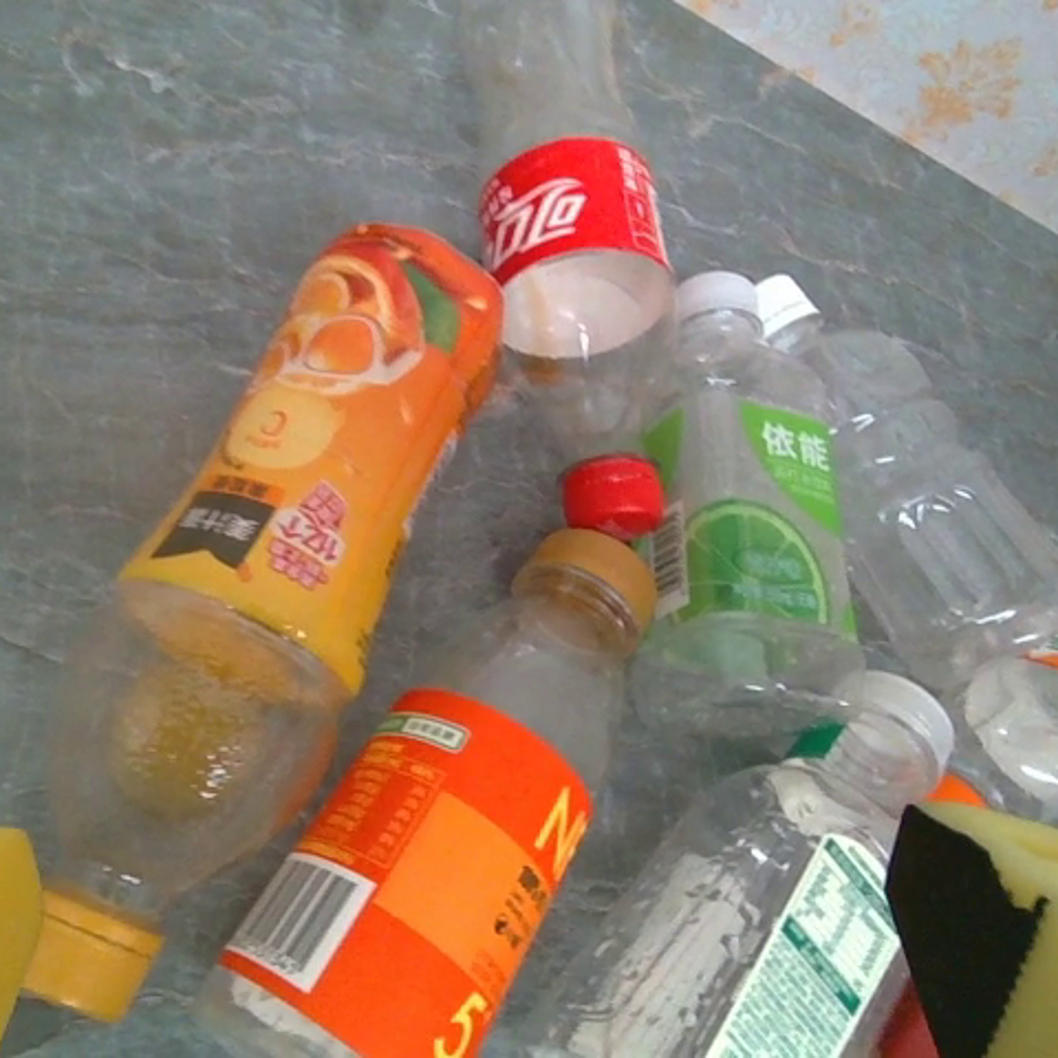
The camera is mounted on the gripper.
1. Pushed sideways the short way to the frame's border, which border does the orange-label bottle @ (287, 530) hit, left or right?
left
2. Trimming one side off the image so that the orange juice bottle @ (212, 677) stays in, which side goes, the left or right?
right
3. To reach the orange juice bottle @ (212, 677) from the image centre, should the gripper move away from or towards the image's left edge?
towards
